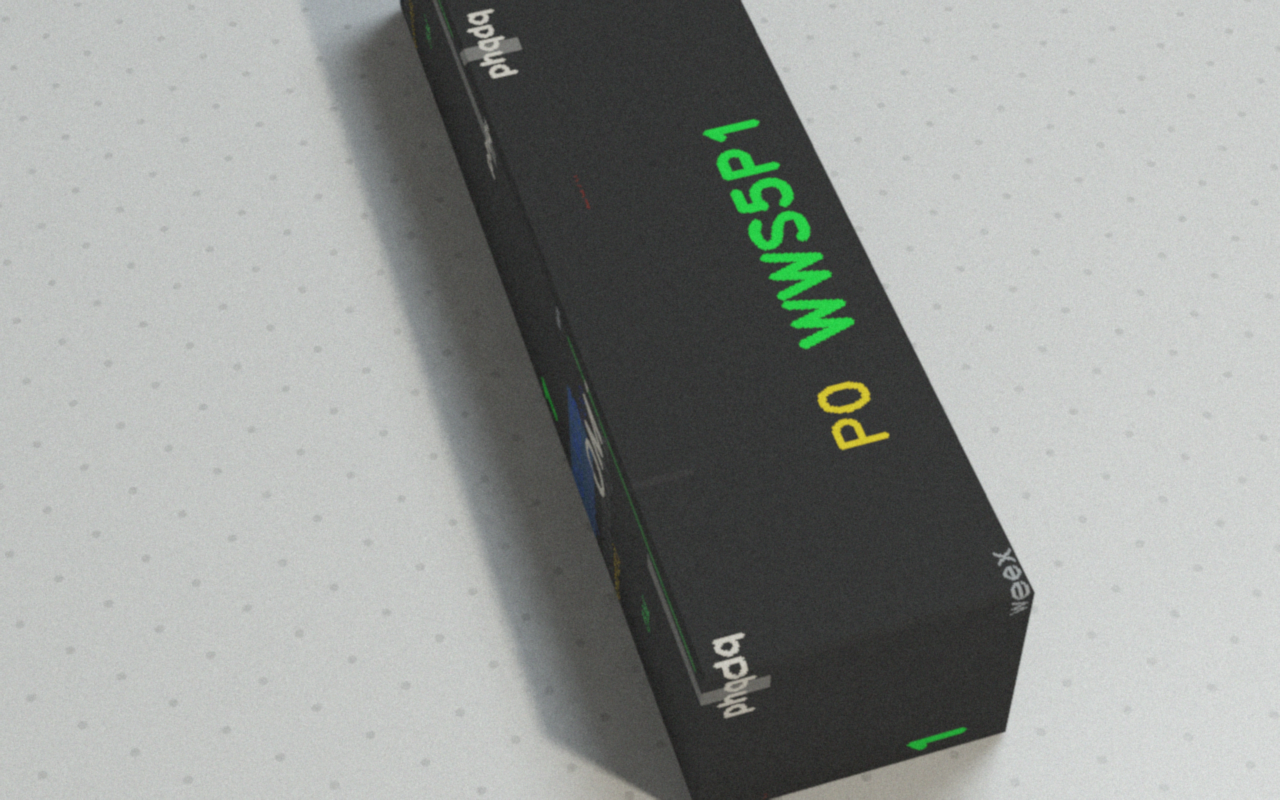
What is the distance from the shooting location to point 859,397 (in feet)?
1.196

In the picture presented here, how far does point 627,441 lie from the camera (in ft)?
1.181

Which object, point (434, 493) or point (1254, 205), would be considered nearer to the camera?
point (434, 493)

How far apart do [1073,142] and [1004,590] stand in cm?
13.6

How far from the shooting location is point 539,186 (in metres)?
0.392

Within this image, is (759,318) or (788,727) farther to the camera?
(759,318)

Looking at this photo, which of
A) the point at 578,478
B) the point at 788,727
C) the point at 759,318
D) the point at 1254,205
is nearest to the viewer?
the point at 788,727

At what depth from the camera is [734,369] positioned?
36.8cm

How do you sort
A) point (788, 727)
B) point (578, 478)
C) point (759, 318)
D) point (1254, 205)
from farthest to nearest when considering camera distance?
point (1254, 205) > point (578, 478) > point (759, 318) > point (788, 727)

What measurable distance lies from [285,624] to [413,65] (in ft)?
0.420

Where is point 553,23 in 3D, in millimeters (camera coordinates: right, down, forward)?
(-15, -64, 415)

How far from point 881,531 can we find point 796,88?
0.137 m

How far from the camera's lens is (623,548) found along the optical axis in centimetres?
37.2

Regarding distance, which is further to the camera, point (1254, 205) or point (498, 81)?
point (1254, 205)

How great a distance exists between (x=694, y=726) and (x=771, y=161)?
0.098 metres

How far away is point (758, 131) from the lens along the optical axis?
399 mm

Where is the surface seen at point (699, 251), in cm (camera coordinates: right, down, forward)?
(0.9, -2.3, 38.3)

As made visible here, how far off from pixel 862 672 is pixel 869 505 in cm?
2.4

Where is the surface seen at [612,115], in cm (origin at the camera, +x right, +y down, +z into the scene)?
(-0.5, -4.7, 40.2)

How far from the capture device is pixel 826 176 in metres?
0.393

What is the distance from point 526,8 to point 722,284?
0.071 m

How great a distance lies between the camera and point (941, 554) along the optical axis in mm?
347

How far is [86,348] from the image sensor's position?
0.425m
